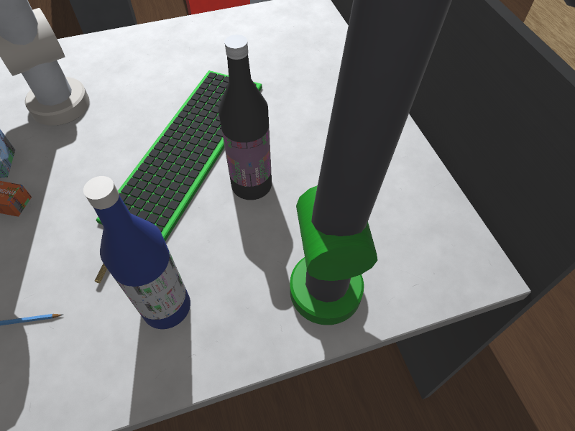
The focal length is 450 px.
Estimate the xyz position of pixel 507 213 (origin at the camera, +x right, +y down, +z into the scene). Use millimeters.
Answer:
(354, -3, 719)

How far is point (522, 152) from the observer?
649 millimetres

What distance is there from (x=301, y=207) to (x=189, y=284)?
0.27 meters

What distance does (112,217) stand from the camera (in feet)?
1.54

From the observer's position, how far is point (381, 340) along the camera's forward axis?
0.67m

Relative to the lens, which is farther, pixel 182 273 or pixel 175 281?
pixel 182 273

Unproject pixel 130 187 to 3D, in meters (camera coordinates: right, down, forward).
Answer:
(-0.285, -0.050, 0.810)

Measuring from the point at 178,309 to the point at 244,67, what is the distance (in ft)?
1.17

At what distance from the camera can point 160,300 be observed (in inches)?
23.69

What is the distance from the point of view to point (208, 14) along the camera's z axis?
1.15 m

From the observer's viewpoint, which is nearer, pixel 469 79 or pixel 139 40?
pixel 469 79

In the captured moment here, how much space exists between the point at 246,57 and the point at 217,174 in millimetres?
294

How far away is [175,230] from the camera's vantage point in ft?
2.55

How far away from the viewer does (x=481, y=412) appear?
50.40 inches

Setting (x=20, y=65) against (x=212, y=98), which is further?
(x=212, y=98)

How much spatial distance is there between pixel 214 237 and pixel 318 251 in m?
0.30

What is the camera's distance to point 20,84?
99.7 centimetres
